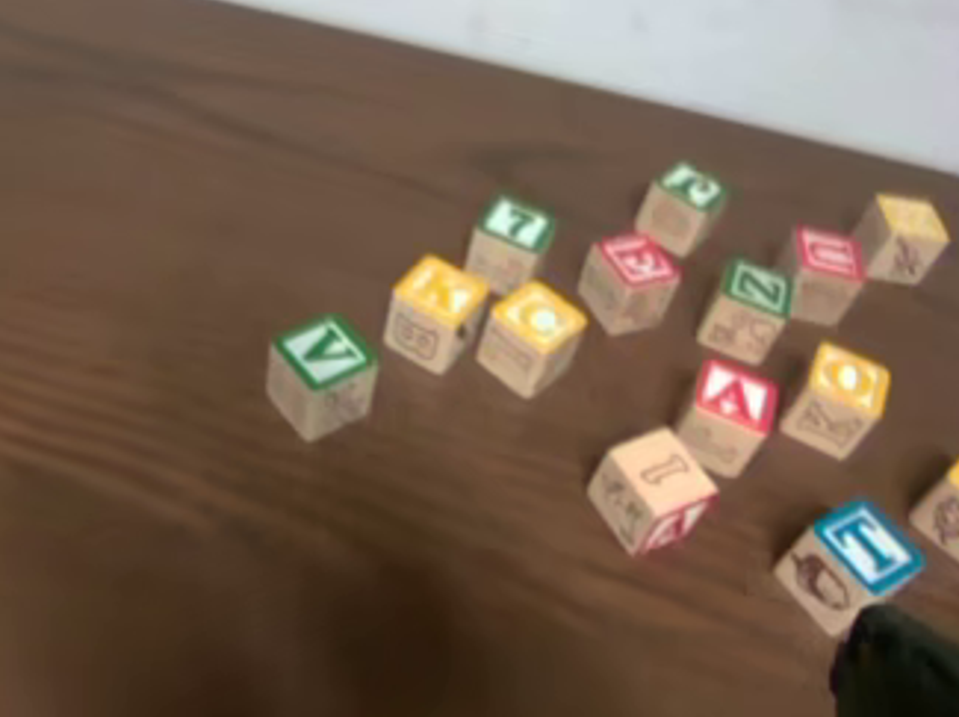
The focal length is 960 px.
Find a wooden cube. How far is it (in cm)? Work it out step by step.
Pixel: (650, 488)
Endpoints: (613, 448), (687, 536)
Apparent span = sqrt((687 - 613)^2 + (536 - 448)^2) = 115 px
Physical span: about 4.3 cm
Depth = focal length * physical span / apparent span = 960 * 4.3 / 115 = 35.9 cm
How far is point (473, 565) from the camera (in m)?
0.34
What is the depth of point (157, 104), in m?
0.50
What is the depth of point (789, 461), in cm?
38.9
